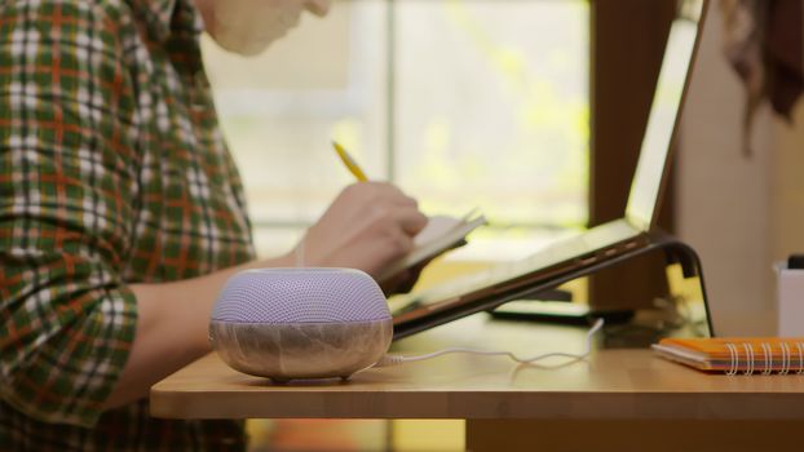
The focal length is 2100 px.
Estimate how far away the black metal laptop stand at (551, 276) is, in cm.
136.3
